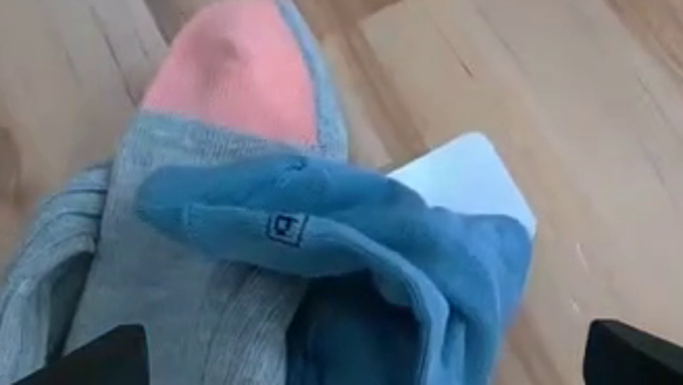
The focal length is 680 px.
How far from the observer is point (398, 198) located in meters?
0.165

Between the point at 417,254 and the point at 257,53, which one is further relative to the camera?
the point at 257,53

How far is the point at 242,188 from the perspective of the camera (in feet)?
0.507

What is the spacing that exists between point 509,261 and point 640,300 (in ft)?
0.172

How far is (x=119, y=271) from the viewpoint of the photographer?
0.174 meters

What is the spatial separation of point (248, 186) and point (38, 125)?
0.106 meters

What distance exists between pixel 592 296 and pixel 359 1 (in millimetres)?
123

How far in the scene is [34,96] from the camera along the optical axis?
0.226 m

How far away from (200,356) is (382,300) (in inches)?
1.85

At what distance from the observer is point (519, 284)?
172mm

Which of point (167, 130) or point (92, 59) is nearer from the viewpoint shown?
point (167, 130)

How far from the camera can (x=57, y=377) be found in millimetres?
80

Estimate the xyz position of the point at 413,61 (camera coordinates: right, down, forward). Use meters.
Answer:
(0.023, -0.043, 0.227)

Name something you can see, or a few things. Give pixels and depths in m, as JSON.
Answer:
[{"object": "small blue-and-white rag", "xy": [367, 321], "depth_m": 0.156}]

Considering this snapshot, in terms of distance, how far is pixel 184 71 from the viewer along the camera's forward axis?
0.627 feet

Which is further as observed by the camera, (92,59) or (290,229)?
(92,59)

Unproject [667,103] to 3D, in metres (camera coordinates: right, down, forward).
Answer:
(0.103, -0.028, 0.218)

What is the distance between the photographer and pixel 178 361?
163 mm
